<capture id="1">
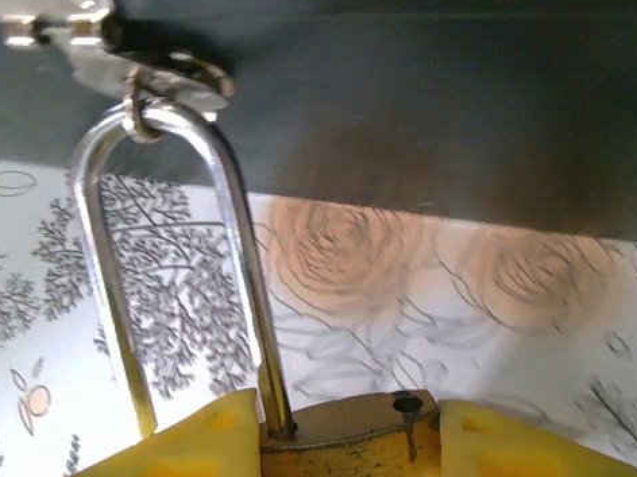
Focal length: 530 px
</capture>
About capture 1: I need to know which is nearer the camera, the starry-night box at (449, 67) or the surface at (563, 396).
The starry-night box at (449, 67).
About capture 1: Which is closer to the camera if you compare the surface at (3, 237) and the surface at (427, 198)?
The surface at (427, 198).
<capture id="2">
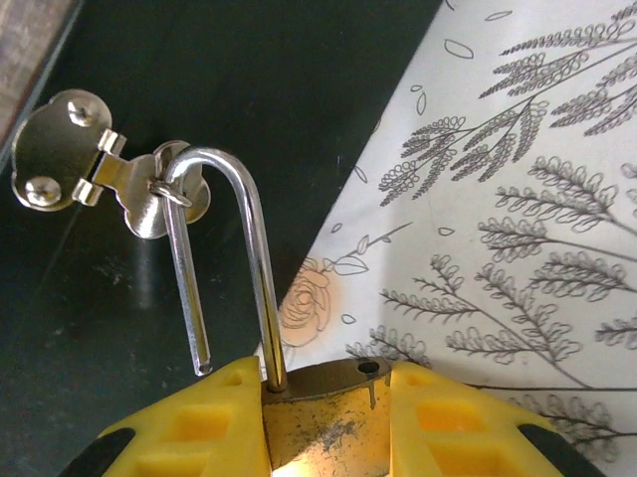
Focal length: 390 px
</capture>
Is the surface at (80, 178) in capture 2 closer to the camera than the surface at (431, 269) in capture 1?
Yes.
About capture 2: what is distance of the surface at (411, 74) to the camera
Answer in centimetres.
12.7 cm.
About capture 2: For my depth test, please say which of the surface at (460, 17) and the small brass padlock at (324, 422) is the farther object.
The surface at (460, 17).
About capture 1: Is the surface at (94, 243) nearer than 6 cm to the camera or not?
No.
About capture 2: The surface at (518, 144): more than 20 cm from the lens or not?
No.
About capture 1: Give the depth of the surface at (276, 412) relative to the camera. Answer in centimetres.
8.3 cm.
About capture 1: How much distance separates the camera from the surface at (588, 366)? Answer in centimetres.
9.4 cm.
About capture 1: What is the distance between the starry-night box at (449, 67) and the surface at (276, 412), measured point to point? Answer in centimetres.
5.7 cm.
